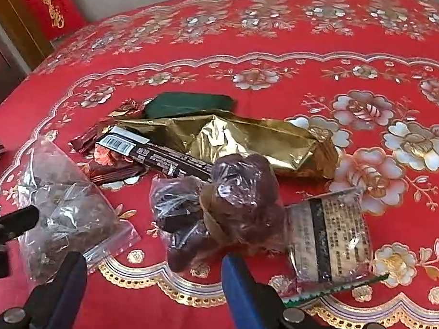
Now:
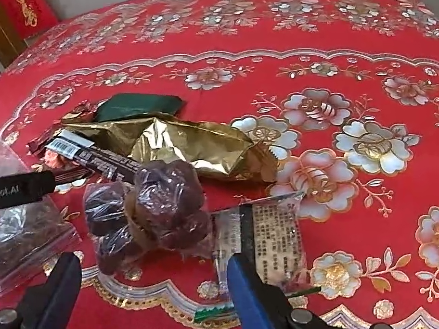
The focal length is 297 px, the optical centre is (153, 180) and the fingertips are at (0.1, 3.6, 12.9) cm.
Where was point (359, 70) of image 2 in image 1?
[396, 73]
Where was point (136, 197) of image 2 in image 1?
[214, 191]
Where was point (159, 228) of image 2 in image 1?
[238, 221]
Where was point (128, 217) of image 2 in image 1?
[204, 211]
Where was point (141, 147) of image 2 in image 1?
[200, 144]
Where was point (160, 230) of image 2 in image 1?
[239, 224]
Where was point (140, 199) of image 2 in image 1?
[220, 192]
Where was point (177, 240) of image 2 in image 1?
[254, 234]
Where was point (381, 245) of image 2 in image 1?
[431, 236]
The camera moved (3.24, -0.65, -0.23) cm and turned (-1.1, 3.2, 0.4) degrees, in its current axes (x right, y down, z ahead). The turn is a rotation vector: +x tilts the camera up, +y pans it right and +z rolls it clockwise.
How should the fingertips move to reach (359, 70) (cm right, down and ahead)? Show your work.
In image 1: (396, 73)
Lens distortion: too large to triangulate
Depth by eye ≈ 22.2 cm
Right of the camera ≈ 19.9 cm
Down from the camera ≈ -10.7 cm
Offset = (right, down, depth) − fingertips = (19.9, -10.7, 22.2) − (0.1, 3.6, 12.9) = (19.8, -14.3, 9.3) cm
Between the fingers? no
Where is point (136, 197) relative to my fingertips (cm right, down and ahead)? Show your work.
In image 1: (214, 191)
Lens distortion: small
With the camera's turn undone = (214, 191) rotated by (1.1, -3.2, -0.4) degrees = (197, 185)
Parallax in x = 197 − 136 = 61 px
Pixels from centre = 197 − 153 = 44 px
Depth = (focal length × move right − pixels from centre × move ahead) ÷ parallax = (297 × 3.24 − 44 × (-0.23)) ÷ 61 = (962.28 − (-10.12)) ÷ 61 = 972.4 ÷ 61 = 15.9 cm
Right of the camera = (x − centre x) × depth ÷ focal length = (136 − 153) × 15.9 ÷ 297 = -0.9 cm
Down from the camera = (y − centre y) × depth ÷ focal length = (197 − 180) × 15.9 ÷ 297 = 0.9 cm
Offset = (right, down, depth) − fingertips = (-0.9, 0.9, 15.9) − (0.1, 3.6, 12.9) = (-1.0, -2.7, 3.0) cm
Between the fingers? no
